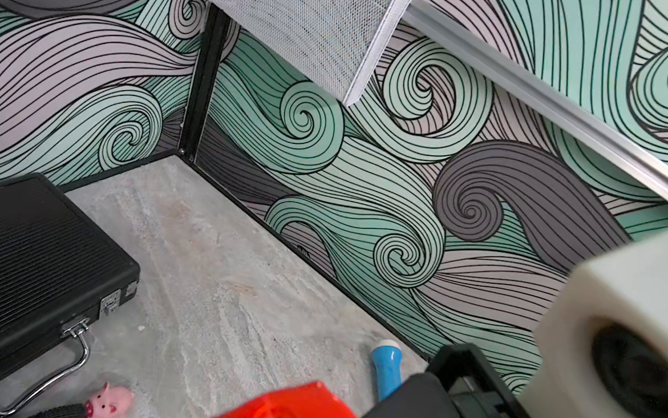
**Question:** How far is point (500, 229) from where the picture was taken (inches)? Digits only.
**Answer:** 25.6

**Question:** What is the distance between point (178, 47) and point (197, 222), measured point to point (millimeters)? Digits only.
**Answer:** 288

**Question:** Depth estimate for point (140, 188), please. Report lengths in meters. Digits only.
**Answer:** 0.654

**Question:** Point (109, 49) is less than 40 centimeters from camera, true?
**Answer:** Nope

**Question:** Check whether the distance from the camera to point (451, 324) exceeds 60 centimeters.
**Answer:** Yep

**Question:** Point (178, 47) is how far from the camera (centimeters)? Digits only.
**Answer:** 67.9

